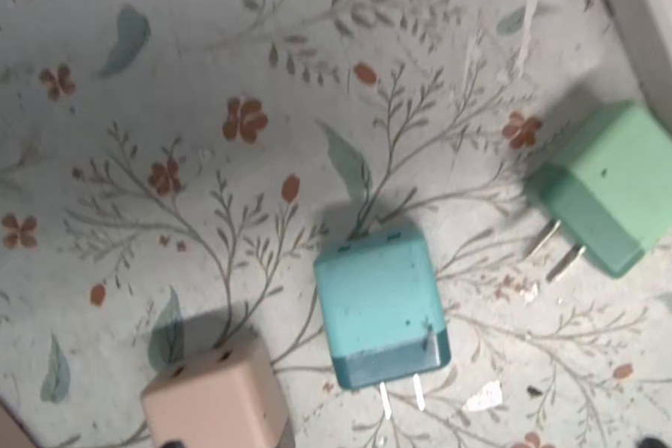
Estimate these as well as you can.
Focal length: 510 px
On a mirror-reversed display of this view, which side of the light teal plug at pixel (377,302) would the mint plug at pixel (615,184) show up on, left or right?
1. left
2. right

1

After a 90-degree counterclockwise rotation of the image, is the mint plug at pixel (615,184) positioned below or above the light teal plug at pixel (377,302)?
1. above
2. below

1

